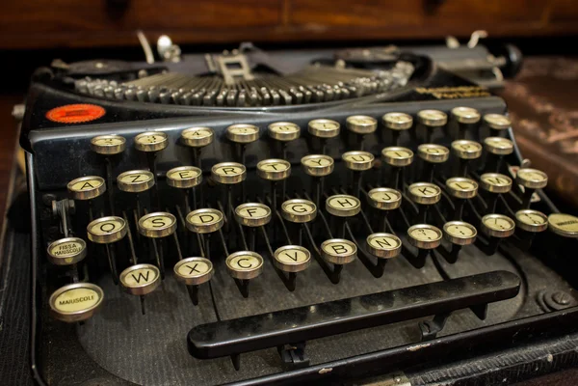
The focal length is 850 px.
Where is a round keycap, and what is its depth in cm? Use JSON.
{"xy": [75, 302], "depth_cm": 28.8}
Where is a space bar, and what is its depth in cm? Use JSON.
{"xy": [349, 315], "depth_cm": 30.2}
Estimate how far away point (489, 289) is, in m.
0.319
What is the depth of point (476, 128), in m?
0.381
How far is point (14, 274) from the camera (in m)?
0.358
